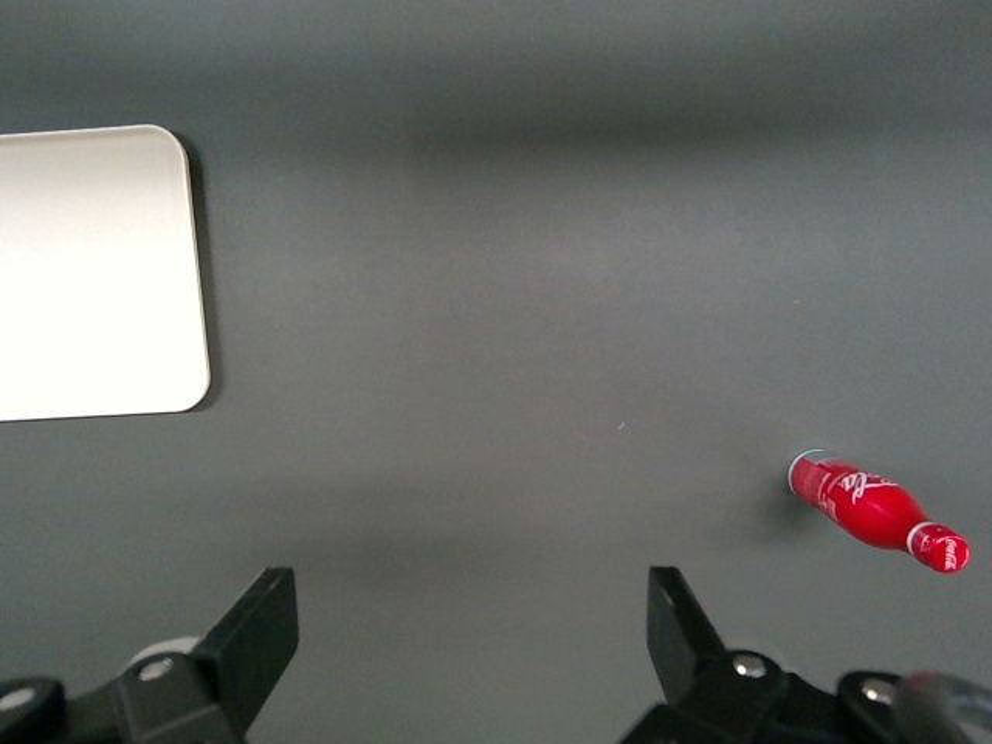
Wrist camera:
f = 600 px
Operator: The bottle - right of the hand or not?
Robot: yes
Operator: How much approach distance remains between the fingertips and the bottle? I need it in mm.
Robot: 266
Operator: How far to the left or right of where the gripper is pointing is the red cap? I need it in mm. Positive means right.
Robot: 283
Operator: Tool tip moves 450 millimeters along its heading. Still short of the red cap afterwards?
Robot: no
